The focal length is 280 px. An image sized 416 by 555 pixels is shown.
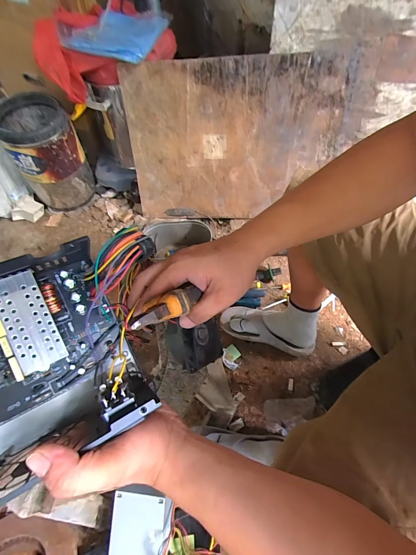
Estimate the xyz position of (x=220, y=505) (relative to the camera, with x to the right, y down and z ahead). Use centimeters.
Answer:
(0.9, 16.6, 20.6)

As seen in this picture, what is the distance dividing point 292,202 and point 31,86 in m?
1.42

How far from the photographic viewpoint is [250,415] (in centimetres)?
73.5

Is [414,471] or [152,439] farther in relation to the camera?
[414,471]

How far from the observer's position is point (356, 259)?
1.442 ft

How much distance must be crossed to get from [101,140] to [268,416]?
132.6 centimetres

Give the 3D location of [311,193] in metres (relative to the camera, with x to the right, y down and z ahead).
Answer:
(0.104, -0.085, 0.282)

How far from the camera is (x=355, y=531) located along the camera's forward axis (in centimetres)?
20.1

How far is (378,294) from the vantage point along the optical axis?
17.26 inches

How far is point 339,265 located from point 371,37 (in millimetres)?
716

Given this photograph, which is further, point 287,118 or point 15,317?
point 287,118

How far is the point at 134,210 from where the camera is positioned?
119.5 cm

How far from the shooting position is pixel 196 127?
93.3 centimetres

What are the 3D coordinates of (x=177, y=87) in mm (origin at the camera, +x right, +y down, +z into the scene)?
(-99, -616, 904)

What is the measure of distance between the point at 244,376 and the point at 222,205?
622 mm

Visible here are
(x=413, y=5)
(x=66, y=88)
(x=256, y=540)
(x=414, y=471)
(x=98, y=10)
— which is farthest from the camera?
(x=98, y=10)

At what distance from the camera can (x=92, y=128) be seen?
49.26 inches

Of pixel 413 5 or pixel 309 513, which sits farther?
pixel 413 5

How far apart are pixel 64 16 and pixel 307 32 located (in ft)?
2.49

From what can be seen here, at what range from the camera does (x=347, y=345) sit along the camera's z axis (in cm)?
81.0

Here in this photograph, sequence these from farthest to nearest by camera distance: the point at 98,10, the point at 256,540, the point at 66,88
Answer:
1. the point at 98,10
2. the point at 66,88
3. the point at 256,540

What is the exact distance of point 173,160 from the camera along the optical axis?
100.2 cm

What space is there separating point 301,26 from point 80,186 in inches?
36.95
